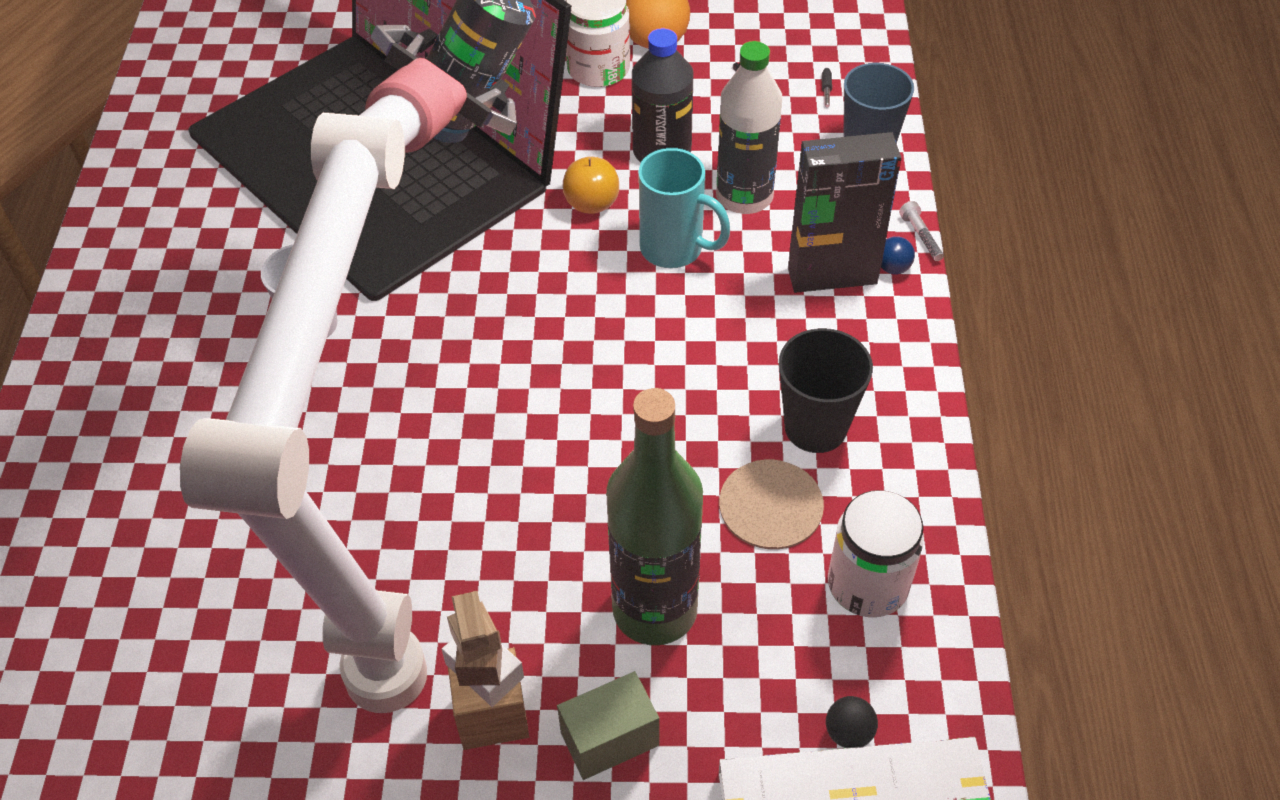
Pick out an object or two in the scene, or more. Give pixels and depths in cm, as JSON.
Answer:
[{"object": "bolt", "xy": [925, 235], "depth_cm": 148.1}, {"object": "jar", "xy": [479, 49], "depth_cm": 121.1}]

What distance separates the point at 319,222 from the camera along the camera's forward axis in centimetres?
96.9

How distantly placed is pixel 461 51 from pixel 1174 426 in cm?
135.0

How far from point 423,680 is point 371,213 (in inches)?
22.17

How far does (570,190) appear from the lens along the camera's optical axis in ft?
4.894

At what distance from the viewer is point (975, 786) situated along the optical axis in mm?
1105

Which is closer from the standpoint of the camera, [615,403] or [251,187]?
[615,403]

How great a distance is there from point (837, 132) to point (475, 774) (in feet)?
2.787

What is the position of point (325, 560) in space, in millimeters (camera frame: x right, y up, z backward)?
(-211, -108, -931)

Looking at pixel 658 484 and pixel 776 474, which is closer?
pixel 658 484

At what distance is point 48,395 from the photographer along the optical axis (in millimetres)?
1383

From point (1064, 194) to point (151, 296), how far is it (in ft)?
5.166

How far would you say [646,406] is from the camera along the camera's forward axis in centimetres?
99.3

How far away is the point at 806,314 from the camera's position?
1.437 metres

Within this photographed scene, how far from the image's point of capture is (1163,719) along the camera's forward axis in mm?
1815

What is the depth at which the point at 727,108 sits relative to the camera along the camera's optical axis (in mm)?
1421

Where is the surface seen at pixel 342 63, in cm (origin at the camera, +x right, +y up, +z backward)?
(-35.6, 40.3, -166.4)

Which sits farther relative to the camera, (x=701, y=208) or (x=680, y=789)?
(x=701, y=208)
